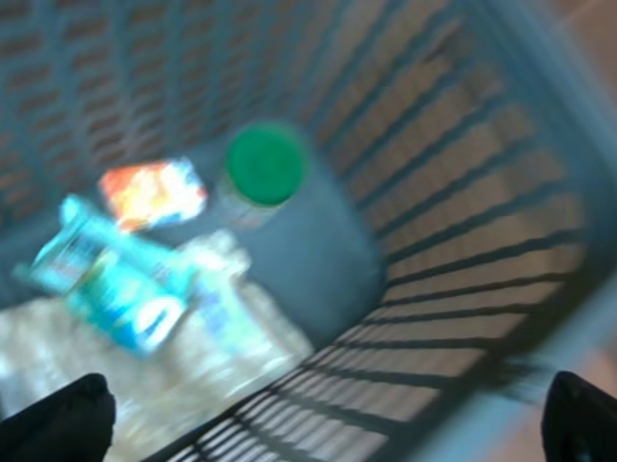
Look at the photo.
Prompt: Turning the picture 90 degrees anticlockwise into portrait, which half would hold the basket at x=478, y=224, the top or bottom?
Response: Top.

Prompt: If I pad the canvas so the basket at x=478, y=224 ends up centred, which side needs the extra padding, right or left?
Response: Right.

